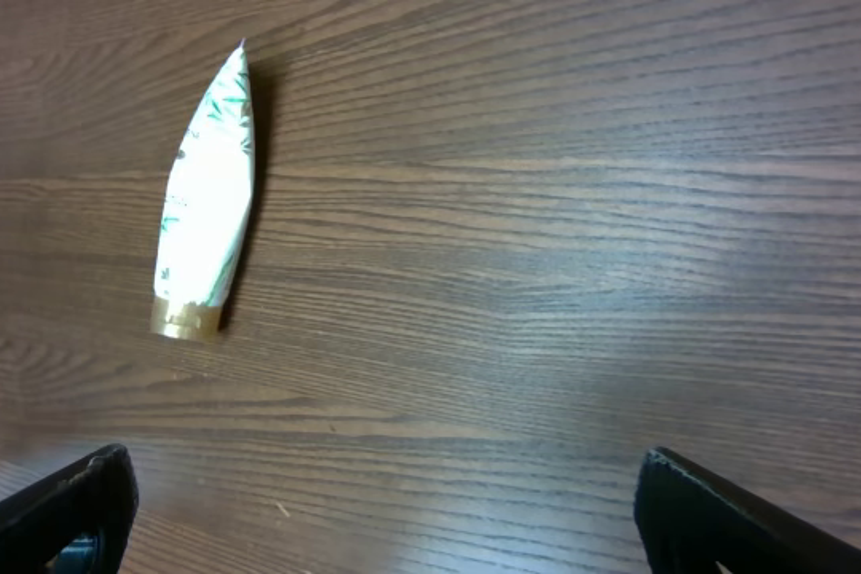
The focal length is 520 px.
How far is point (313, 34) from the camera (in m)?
0.37
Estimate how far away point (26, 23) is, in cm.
52.1
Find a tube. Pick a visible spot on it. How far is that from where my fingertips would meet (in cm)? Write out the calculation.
Where the fingertips would meet: pixel (381, 474), depth ≈ 9.5 cm
Tube: pixel (208, 198), depth ≈ 36.1 cm
Ahead = object depth − fingertip depth = 36.1 − 9.5 = 26.6 cm
Right of the fingertips ≈ -12.2 cm
Down from the fingertips ≈ -9.5 cm
Total distance = √(ahead² + right² + down²) = √(26.6² + (-12.2)² + (-9.5)²) = 30.8 cm
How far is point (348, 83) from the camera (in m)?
0.36
